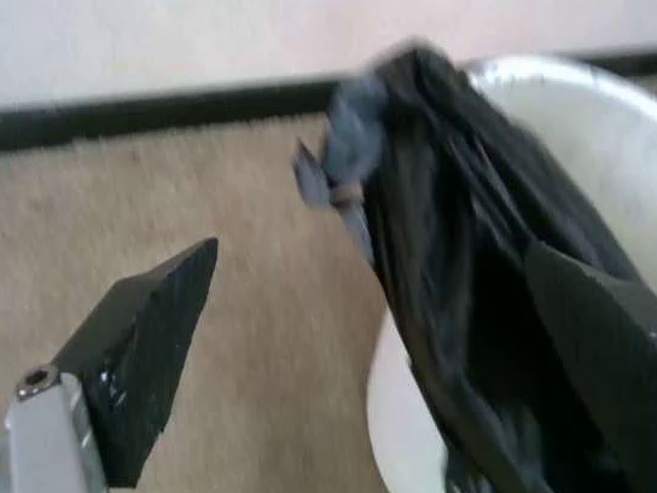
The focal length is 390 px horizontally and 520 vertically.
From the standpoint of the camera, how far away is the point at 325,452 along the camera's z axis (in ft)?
1.381

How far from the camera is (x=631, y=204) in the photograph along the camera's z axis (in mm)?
323

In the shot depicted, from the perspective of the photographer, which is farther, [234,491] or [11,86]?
[11,86]

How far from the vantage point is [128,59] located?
507 millimetres

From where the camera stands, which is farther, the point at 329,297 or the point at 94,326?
the point at 329,297

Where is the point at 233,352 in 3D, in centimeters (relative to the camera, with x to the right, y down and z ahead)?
(-11.0, 9.3, 46.0)

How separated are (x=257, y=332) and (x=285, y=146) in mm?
235

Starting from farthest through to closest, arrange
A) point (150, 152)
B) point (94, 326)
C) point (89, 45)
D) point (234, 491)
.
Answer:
1. point (150, 152)
2. point (89, 45)
3. point (234, 491)
4. point (94, 326)

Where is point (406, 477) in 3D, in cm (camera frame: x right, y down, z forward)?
(7.1, 15.5, 34.7)

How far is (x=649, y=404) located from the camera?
77 millimetres

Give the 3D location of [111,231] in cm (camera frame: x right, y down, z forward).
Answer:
(-27.9, -1.5, 51.2)

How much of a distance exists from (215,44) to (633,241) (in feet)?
1.627

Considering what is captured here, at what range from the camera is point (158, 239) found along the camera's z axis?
1.691ft

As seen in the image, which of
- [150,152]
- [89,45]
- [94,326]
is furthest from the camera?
[150,152]

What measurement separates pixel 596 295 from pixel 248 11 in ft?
1.651

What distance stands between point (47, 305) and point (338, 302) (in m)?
0.343

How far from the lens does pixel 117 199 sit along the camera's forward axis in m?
0.534

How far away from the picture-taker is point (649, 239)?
1.049 ft

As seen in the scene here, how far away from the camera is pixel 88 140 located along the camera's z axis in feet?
1.844

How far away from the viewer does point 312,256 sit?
20.90 inches
